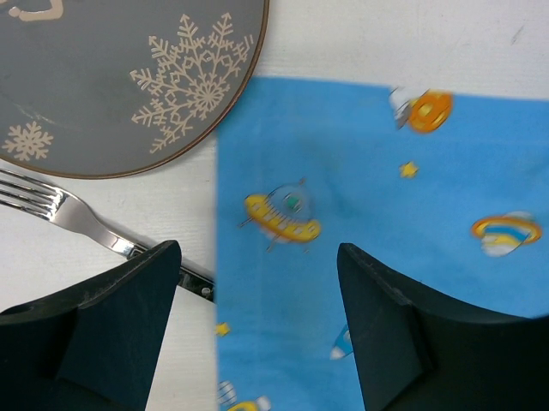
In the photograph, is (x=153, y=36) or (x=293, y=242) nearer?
(x=153, y=36)

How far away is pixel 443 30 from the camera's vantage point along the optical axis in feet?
0.725

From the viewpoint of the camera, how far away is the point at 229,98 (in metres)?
0.199

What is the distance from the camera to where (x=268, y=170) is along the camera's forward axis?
229mm

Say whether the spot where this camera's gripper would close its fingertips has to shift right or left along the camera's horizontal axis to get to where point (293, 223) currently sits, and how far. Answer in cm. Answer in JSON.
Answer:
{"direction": "right", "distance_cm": 2.1}

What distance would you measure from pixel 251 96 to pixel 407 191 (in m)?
0.128

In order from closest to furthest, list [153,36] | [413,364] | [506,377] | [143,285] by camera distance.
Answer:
1. [506,377]
2. [413,364]
3. [143,285]
4. [153,36]

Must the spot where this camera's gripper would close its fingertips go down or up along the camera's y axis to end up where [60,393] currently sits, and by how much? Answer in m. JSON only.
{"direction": "down", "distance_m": 0.021}

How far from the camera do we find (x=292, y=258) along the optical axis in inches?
9.58

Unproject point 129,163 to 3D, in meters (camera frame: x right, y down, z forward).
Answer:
(-0.087, -0.029, 0.204)

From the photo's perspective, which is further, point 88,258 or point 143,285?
point 88,258

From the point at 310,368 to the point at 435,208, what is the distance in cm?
15.6

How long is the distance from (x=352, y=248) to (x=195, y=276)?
13.5 cm

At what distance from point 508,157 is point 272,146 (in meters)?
0.172

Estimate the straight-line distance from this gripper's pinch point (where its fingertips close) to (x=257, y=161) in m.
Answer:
0.093

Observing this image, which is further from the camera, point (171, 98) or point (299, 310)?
point (299, 310)

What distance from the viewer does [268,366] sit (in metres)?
0.260

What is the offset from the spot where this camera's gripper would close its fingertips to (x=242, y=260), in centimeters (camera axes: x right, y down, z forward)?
(-1.5, 1.9, 9.1)

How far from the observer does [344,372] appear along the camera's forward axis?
267 mm

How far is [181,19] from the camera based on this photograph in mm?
199

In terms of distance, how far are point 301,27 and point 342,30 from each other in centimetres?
2.7

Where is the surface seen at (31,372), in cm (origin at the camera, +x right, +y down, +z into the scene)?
(-4.3, 2.9, 6.0)

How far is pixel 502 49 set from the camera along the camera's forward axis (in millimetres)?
227

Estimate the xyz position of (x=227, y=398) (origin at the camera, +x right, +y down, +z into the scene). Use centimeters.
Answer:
(-3.4, 14.8, 26.2)

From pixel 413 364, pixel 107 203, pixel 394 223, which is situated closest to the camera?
pixel 413 364

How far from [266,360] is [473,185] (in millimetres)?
203

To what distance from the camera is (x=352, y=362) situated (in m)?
0.265
